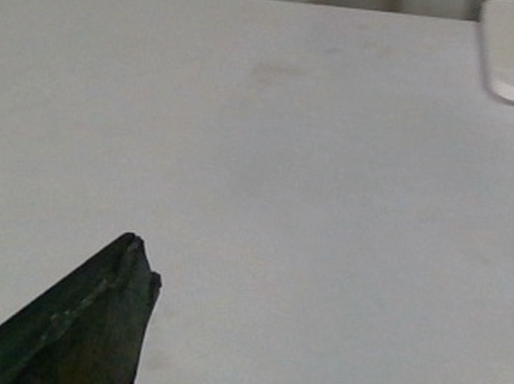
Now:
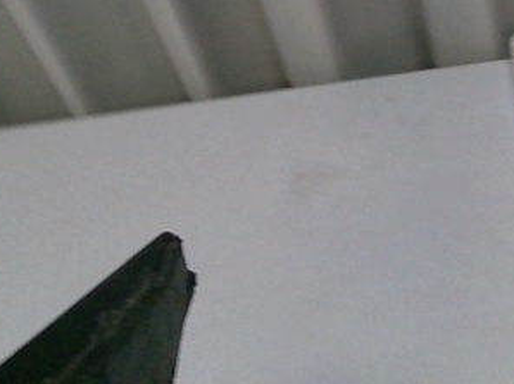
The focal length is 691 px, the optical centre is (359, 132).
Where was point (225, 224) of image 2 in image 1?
[180, 91]
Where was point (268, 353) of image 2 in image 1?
[209, 200]
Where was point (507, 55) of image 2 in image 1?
[476, 18]
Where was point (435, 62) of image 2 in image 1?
[405, 10]
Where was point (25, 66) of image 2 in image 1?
out of view
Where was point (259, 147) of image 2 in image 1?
[224, 37]
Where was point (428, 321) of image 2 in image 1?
[371, 203]
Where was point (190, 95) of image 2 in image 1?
out of view
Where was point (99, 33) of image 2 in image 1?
out of view
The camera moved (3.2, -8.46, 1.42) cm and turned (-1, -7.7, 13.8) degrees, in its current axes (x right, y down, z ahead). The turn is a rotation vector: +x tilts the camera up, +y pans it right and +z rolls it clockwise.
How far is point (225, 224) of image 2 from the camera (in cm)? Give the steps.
In image 1: (180, 91)
Lens distortion: small
Corrected for the turn = (180, 91) rotated by (1, 7.7, -13.8) degrees = (270, 112)
Disparity in y = 112 − 224 = -112 px
Pixels from centre = 112 − 132 = -20 px
Depth = (focal length × move down − pixels from centre × move ahead) ÷ disparity = (691 × (-8.46) − (-20) × 1.42) ÷ (-112) = (-5845.86 − (-28.4)) ÷ (-112) = -5817.46 ÷ (-112) = 51.9 cm
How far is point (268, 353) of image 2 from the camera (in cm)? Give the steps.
In image 1: (209, 200)
Lens distortion: small
Corrected for the turn = (209, 200) rotated by (1, 7.7, -13.8) degrees = (322, 209)
Disparity in y = 209 − 353 = -144 px
Pixels from centre = 209 − 132 = 77 px
Depth = (focal length × move down − pixels from centre × move ahead) ÷ disparity = (691 × (-8.46) − 77 × 1.42) ÷ (-144) = (-5845.86 − 109.34) ÷ (-144) = -5955.2 ÷ (-144) = 41.4 cm
